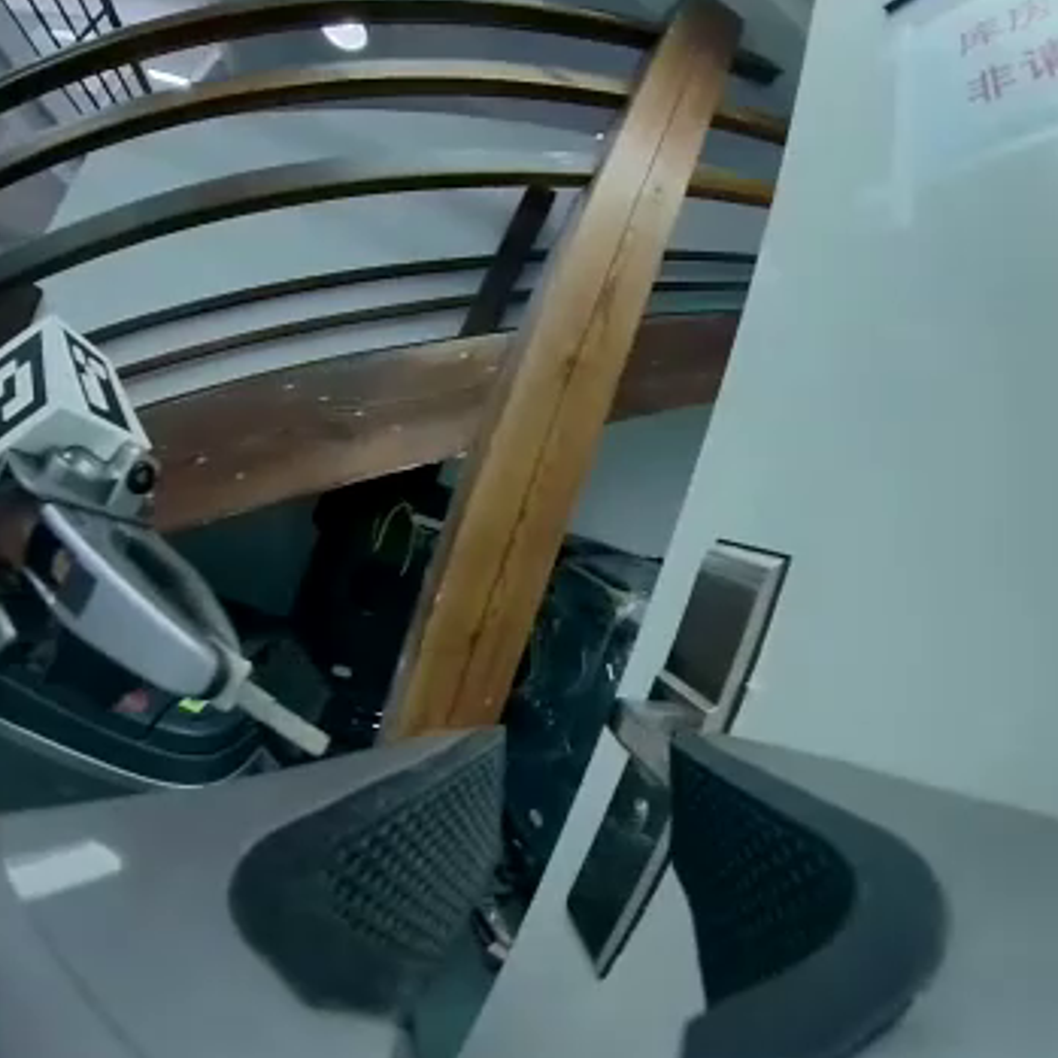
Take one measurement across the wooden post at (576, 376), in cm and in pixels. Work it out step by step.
Real span ~ 17.0 cm
Edge pixels: (509, 352), (614, 391)
Span in the image = sqrt((614 - 509)**2 + (391 - 352)**2) = 112 px
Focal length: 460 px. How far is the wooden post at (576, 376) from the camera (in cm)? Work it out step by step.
Distance = focal length * real span / span in the image = 460 * 17.0 / 112 = 69.8 cm
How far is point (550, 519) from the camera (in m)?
0.68
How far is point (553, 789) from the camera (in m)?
1.04
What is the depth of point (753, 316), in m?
0.38
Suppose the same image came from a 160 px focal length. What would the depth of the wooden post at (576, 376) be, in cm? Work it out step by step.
Distance = focal length * real span / span in the image = 160 * 17.0 / 112 = 24.3 cm
